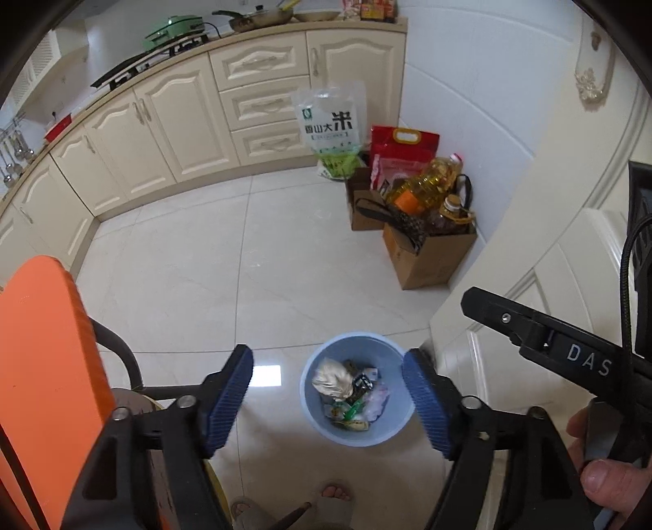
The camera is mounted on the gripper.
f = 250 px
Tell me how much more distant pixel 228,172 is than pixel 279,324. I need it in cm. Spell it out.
Thirty-two centimetres
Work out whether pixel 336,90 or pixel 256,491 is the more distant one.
Pixel 336,90
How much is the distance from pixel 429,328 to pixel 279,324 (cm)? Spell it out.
Fifty-two centimetres
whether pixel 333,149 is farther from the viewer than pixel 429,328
Yes
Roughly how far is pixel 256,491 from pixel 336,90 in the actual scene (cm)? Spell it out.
One hundred forty-nine centimetres
